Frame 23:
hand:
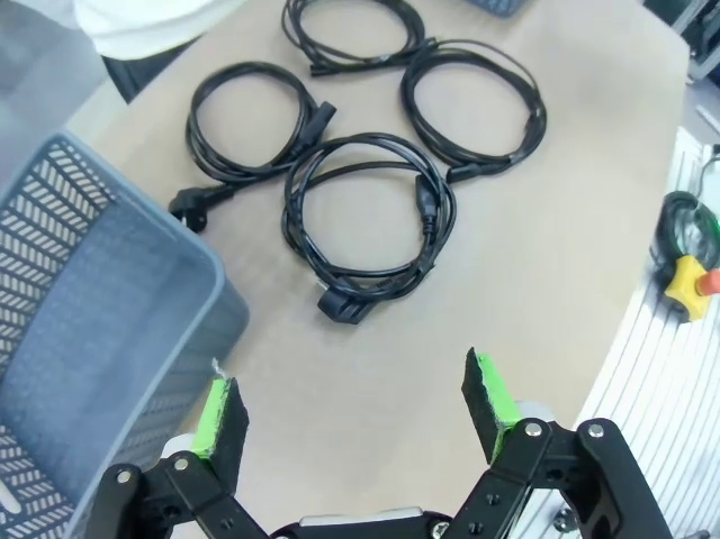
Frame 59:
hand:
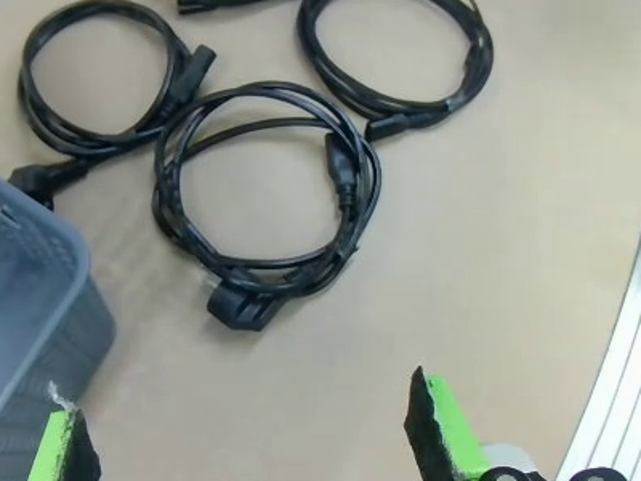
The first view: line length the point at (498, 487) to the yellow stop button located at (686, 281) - 24 inches
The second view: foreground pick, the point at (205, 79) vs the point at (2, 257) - The point at (2, 257)
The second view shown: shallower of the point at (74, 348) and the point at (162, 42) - The point at (74, 348)
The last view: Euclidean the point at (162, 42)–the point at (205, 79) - 2 inches
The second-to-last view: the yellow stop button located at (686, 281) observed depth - 19 inches
